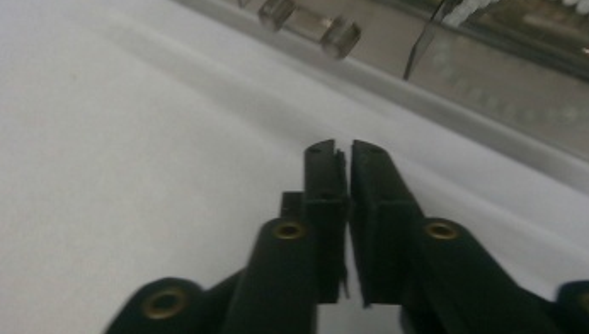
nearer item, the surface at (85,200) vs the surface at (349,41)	surface at (349,41)
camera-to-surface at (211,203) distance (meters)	0.147
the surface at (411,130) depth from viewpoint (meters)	0.155
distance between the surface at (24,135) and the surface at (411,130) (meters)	0.168
